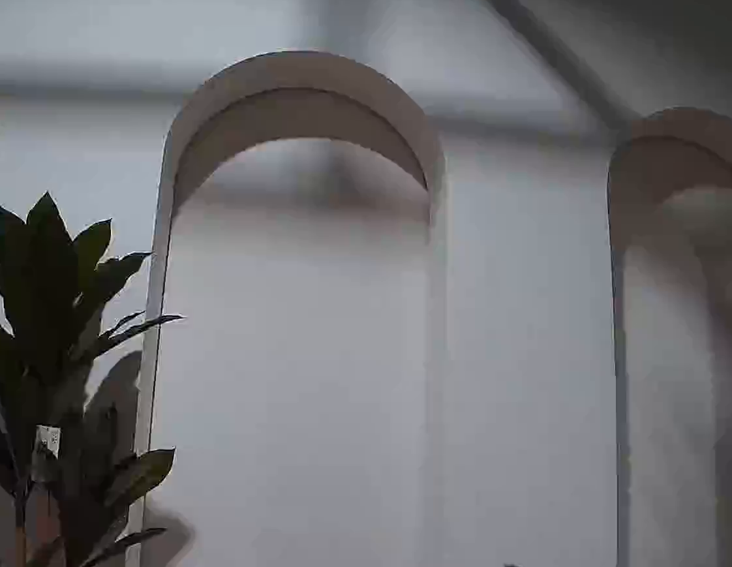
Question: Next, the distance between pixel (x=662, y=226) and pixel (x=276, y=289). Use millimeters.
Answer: 1317 mm

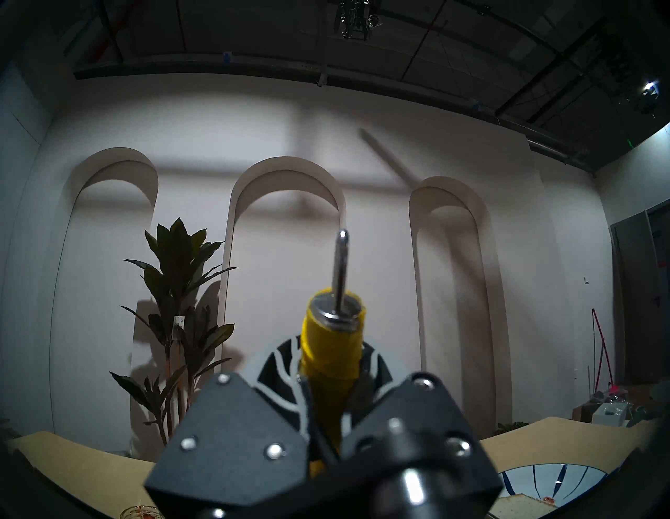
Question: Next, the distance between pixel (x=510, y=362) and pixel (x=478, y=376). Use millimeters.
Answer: 275 mm

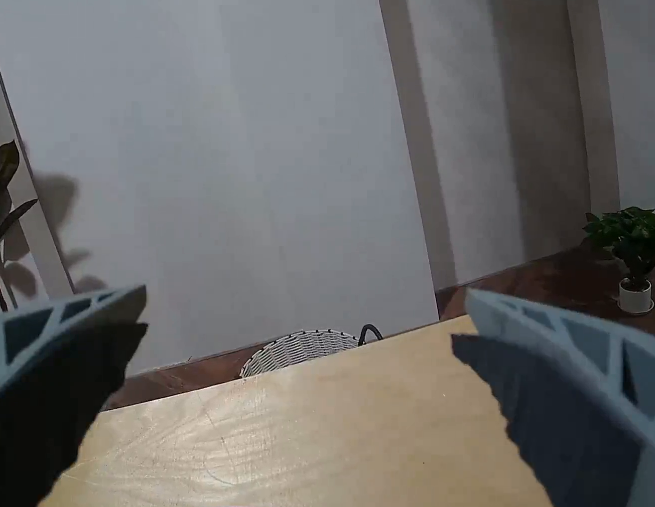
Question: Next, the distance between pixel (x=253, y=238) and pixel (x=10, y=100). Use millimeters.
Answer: 988 mm

